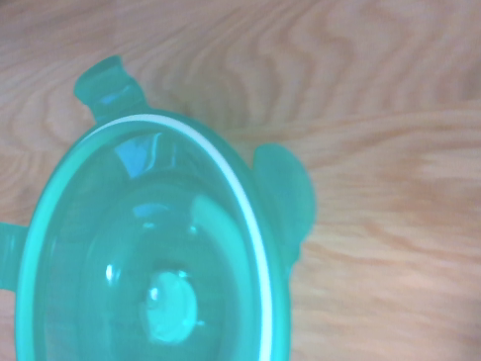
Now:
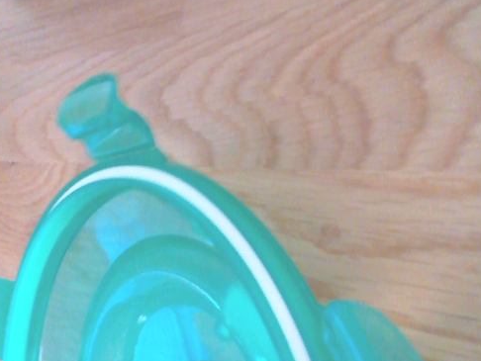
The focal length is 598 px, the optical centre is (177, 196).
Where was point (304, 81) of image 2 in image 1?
[204, 72]
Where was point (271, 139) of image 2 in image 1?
[186, 115]
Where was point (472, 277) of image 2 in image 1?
[313, 185]
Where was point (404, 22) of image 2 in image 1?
[261, 28]
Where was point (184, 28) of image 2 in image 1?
[116, 40]
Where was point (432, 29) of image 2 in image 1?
[278, 31]
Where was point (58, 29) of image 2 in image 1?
[13, 46]
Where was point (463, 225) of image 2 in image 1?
[306, 154]
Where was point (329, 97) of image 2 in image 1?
[221, 81]
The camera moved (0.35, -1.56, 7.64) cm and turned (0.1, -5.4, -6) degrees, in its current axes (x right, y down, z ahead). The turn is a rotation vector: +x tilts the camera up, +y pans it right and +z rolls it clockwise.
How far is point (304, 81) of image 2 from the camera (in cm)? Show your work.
Same point in image 1: (204, 72)
Lens distortion: small
With the camera's turn undone = (204, 72) rotated by (-0.1, 5.4, 6) degrees = (274, 78)
Disparity in x = 274 - 304 = -30 px
Pixels from centre = 274 - 177 = 97 px
Depth = (focal length * move right - pixels from centre * move ahead) / disparity = (598 * 0.35 - 97 * 7.64) / (-30) = (209.3 - 741.08) / (-30) = -531.78 / (-30) = 17.7 cm
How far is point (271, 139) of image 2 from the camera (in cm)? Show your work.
Same point in image 1: (186, 115)
Lens distortion: small
With the camera's turn undone = (186, 115) rotated by (-0.1, 5.4, 6) degrees = (251, 120)
Disparity in x = 251 - 271 = -20 px
Pixels from centre = 251 - 177 = 74 px
Depth = (focal length * move right - pixels from centre * move ahead) / disparity = (598 * 0.35 - 74 * 7.64) / (-20) = (209.3 - 565.36) / (-20) = -356.06 / (-20) = 17.8 cm
